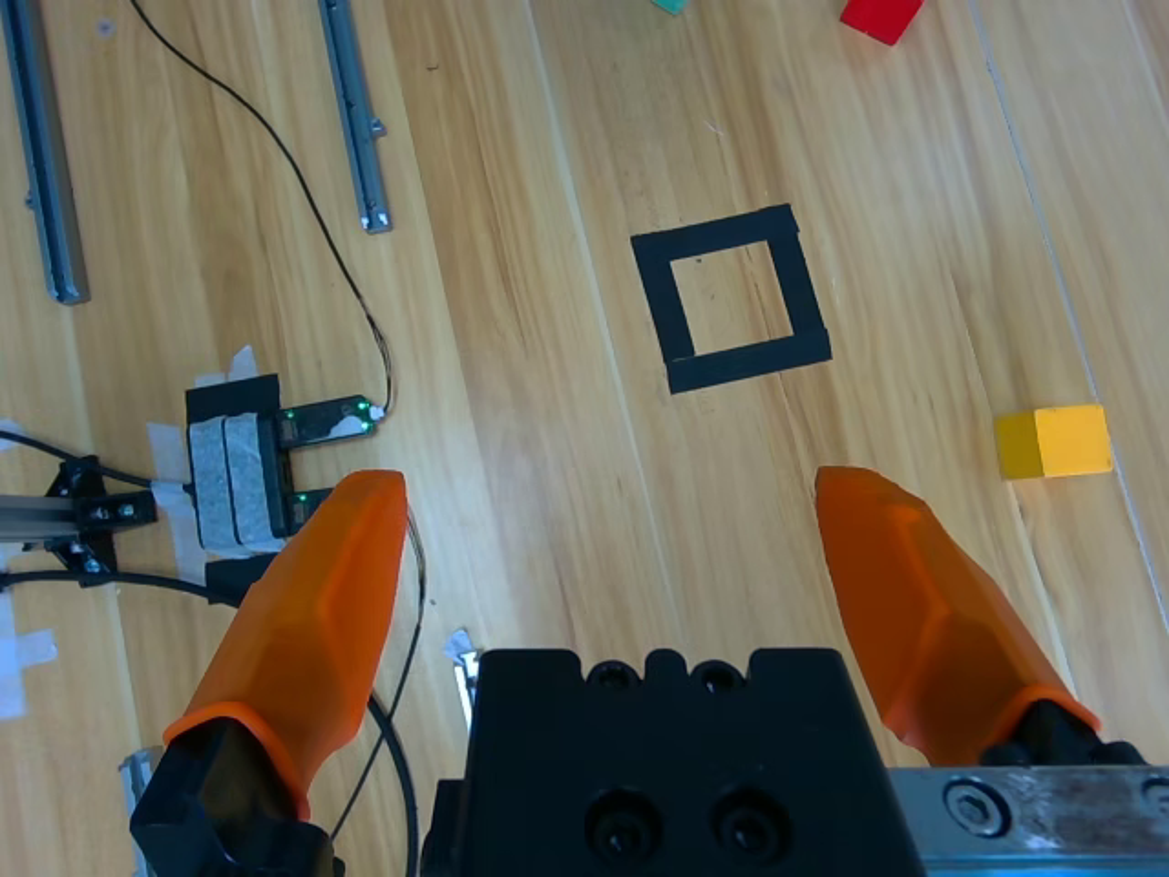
If you cut out the yellow cube at (1049, 443) and the black tape square at (769, 227) and pasted them in a row reversing their left-to-right order, which would be leftmost, the yellow cube at (1049, 443) or the black tape square at (769, 227)?
=> The yellow cube.
Cropping slivers off the image's lower edge, which object is lost sooner, the black tape square at (769, 227) or the yellow cube at (1049, 443)?
=> The yellow cube.
Reading the image from its right edge, does the yellow cube at (1049, 443) come later than the black tape square at (769, 227)?
=> No.
